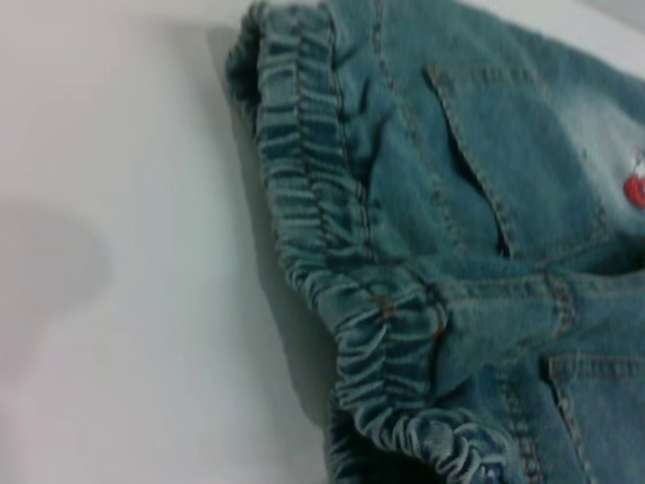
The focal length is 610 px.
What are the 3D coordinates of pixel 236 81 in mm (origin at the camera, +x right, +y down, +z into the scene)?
(-38, -79, 295)

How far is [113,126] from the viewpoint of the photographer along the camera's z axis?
0.256 metres

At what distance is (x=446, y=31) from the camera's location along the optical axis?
0.397 meters

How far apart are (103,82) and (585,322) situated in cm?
26.9

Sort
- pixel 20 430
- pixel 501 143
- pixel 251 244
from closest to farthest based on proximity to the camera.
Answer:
pixel 20 430 → pixel 251 244 → pixel 501 143

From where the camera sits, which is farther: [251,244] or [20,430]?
[251,244]

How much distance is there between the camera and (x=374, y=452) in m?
0.250

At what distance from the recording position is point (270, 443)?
9.55 inches

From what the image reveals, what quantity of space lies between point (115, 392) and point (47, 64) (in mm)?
135

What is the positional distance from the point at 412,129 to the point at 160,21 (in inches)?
5.59

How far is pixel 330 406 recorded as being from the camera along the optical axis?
0.255m

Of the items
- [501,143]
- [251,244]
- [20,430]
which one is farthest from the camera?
[501,143]

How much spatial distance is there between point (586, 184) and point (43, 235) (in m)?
0.355

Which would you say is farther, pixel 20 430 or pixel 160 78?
pixel 160 78

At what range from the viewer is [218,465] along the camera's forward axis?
227mm

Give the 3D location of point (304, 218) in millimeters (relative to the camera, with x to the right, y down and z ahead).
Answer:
(-5, -12, 267)

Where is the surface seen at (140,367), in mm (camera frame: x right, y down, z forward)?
(-64, 44, 225)

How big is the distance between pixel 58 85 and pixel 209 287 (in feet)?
0.331

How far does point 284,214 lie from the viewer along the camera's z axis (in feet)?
0.868

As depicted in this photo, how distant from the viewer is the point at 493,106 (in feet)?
1.324

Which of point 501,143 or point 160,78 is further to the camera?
point 501,143

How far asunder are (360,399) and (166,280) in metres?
0.089

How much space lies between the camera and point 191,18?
30.2cm
